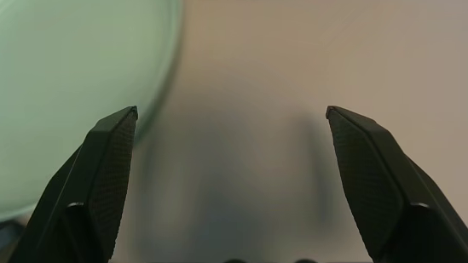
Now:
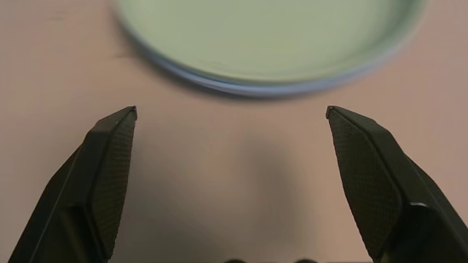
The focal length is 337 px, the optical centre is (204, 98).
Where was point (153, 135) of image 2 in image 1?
[213, 39]
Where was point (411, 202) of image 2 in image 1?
on the gripper
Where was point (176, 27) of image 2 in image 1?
out of view
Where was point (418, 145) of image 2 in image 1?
out of view
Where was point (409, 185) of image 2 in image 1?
on the gripper
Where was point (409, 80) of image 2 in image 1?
out of view
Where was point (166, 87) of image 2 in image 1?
out of view
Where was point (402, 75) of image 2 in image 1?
out of view
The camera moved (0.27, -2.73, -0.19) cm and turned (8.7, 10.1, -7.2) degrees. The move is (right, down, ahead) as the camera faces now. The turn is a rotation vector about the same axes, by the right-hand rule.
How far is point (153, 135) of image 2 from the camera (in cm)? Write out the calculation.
Match in image 1: (213, 39)
Lens distortion: small
Corrected for the turn = (213, 39) rotated by (-8.7, -10.1, 7.2) degrees = (158, 88)
Parallax in y = 88 − 135 = -47 px
Pixels from centre = 88 − 98 = -10 px
Depth = (focal length × move down − pixels from centre × move ahead) / parallax = (337 × (-2.73) − (-10) × (-0.19)) / (-47) = (-920.01 − 1.9) / (-47) = -921.91 / (-47) = 19.6 cm
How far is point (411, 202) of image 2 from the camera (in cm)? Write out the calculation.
Match in image 1: it moves with the camera, so can't triangulate
Estimated depth ≈ 7.4 cm
